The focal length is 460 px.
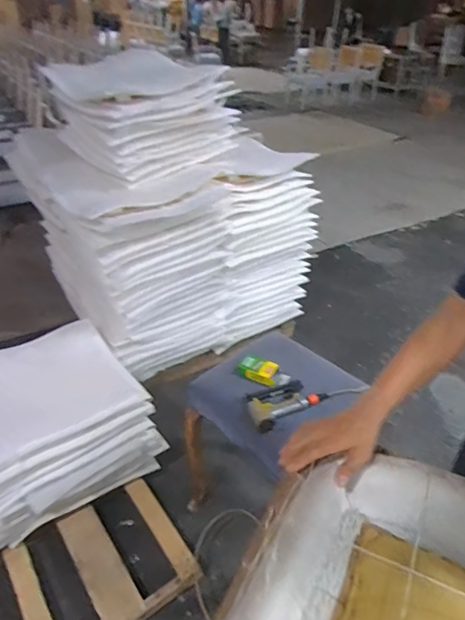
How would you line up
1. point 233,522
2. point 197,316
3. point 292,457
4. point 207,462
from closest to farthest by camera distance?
point 292,457 < point 233,522 < point 207,462 < point 197,316

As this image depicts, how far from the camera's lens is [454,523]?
0.704m

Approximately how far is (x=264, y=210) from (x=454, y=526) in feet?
5.342

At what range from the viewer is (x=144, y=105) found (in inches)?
68.27

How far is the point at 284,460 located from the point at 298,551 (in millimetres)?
131

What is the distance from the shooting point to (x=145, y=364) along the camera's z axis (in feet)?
7.224

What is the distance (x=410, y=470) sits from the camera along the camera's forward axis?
72.8cm

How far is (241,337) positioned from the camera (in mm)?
2474

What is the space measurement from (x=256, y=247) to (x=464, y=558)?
166.8 cm

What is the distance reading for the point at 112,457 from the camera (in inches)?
66.54

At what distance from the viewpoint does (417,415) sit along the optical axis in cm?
252.1

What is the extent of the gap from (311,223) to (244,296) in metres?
0.508

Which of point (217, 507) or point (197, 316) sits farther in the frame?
point (197, 316)

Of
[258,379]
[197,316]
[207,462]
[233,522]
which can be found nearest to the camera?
[258,379]

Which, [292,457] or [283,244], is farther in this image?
[283,244]

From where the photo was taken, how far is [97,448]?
1651 mm

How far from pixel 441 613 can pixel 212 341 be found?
1.848 m

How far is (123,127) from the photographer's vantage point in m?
1.711

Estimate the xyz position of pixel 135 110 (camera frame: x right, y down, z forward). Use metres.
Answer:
(-0.365, -0.754, 1.728)

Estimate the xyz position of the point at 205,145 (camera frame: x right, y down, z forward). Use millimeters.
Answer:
(-121, -732, 2036)

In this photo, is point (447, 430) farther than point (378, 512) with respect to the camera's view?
Yes

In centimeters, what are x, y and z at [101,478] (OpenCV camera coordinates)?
(-48.4, 62.5, 169.1)

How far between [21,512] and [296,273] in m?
1.645
